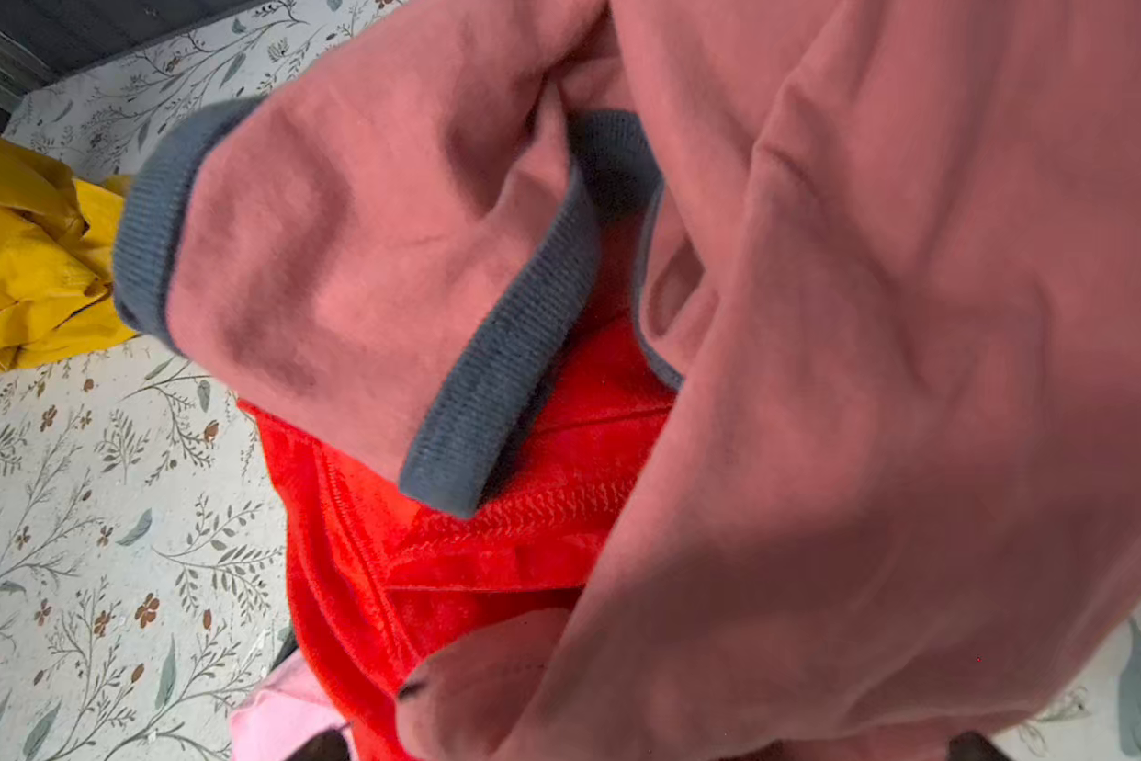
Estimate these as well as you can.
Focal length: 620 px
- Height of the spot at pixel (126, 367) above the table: 0.0 centimeters
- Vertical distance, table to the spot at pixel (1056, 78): 10.6 centimeters
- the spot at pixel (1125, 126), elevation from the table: 9.8 centimeters
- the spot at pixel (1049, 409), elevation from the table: 8.6 centimeters
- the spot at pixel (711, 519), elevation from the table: 12.7 centimeters
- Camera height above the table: 22.0 centimeters
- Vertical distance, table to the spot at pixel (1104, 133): 9.9 centimeters
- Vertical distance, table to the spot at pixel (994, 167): 10.4 centimeters
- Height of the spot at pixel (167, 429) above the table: 0.0 centimeters
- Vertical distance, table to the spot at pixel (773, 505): 12.1 centimeters
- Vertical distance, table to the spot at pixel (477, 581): 10.1 centimeters
